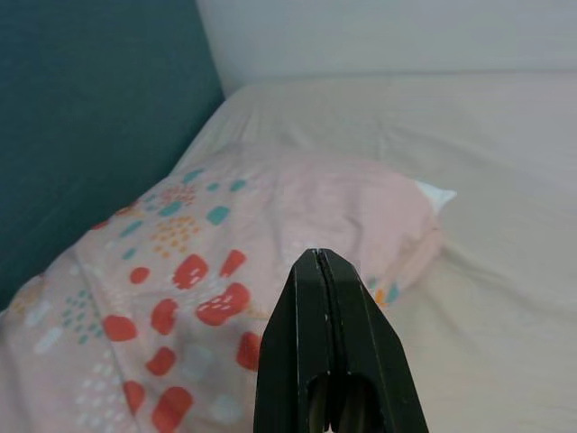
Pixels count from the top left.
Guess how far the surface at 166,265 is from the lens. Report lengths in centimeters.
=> Somewhere near 34.6 centimeters.
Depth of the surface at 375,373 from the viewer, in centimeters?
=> About 6.5 centimeters from the camera.
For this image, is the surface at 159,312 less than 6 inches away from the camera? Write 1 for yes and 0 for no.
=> 0
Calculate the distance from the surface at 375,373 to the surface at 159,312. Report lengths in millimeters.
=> Straight line: 278 millimeters.
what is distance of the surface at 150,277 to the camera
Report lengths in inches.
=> I'd estimate 13.3 inches.
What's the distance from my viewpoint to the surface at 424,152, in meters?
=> Maybe 0.571 meters.
